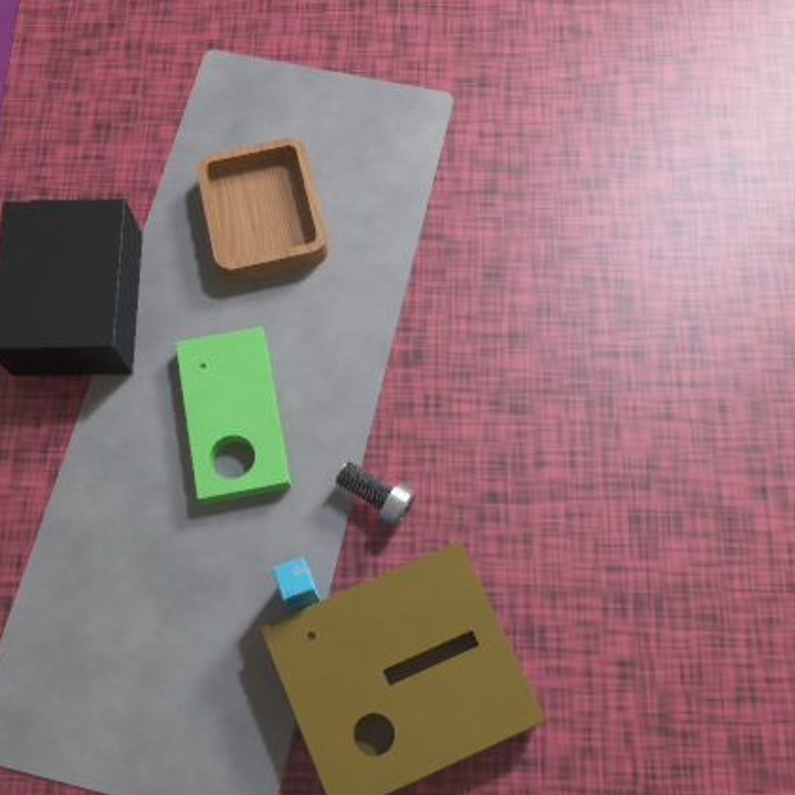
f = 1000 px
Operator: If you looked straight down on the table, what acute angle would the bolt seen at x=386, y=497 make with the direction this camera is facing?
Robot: 58 degrees
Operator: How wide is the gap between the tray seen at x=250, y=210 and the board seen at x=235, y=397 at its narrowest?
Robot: 0.05 metres
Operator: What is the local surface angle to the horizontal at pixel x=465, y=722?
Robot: 0 degrees
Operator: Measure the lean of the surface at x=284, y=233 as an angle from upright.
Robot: 90 degrees
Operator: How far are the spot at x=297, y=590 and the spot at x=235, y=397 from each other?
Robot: 0.16 metres
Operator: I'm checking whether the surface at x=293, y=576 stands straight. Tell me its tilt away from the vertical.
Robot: 90 degrees
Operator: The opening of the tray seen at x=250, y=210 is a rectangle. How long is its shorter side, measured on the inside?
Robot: 0.07 metres
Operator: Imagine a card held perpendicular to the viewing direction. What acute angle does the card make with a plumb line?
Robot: 70 degrees
